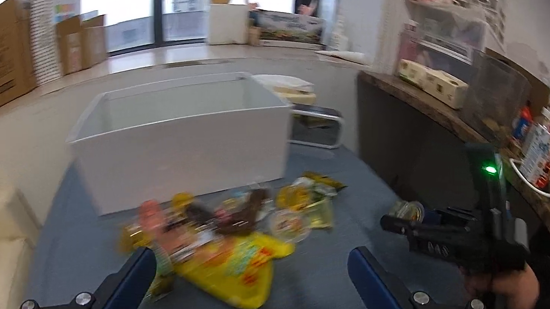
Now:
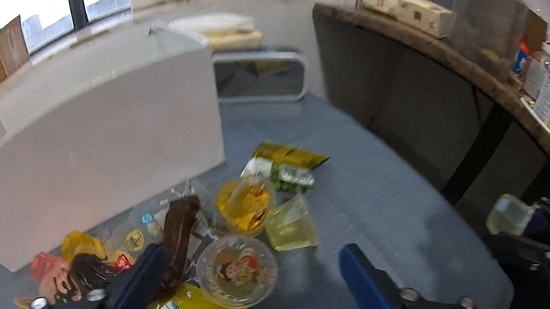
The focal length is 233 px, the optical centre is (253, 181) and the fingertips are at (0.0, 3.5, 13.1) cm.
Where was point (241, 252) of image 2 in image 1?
[291, 217]
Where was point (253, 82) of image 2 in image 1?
[304, 130]
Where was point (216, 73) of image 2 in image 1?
[291, 124]
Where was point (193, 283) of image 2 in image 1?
[261, 231]
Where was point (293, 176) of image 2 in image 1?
[324, 190]
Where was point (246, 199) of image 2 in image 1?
[297, 195]
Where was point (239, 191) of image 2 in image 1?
[293, 191]
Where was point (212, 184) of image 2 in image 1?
[275, 186]
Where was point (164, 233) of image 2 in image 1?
[248, 204]
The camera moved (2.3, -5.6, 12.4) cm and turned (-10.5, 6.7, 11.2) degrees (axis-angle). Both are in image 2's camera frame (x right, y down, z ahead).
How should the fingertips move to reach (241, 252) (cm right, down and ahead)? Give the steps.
In image 1: (291, 217)
Lens distortion: small
With the camera's turn undone = (291, 217) rotated by (10.5, -6.7, -11.2) degrees = (265, 169)
Shift in y = 169 - 252 = -83 px
Pixels from centre = 169 - 181 = -12 px
Depth = (focal length * move down - pixels from centre * move ahead) / shift = (233 * (-5.6) - (-12) * 12.4) / (-83) = (-1304.8 - (-148.8)) / (-83) = -1156 / (-83) = 13.9 cm
Right of the camera ~ -0.7 cm
Down from the camera ~ 4.4 cm
Offset = (right, down, depth) - fingertips = (-0.7, 4.4, 13.9) - (0.0, 3.5, 13.1) = (-0.7, 0.9, 0.8) cm
Between the fingers? maybe
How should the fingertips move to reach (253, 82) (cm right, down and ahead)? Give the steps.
In image 1: (304, 130)
Lens distortion: too large to triangulate
Depth ~ 28.6 cm
Right of the camera ~ 0.0 cm
Down from the camera ~ -12.9 cm
Offset = (right, down, depth) - fingertips = (0.0, -12.9, 28.6) - (0.0, 3.5, 13.1) = (0.0, -16.4, 15.5) cm
Between the fingers? no
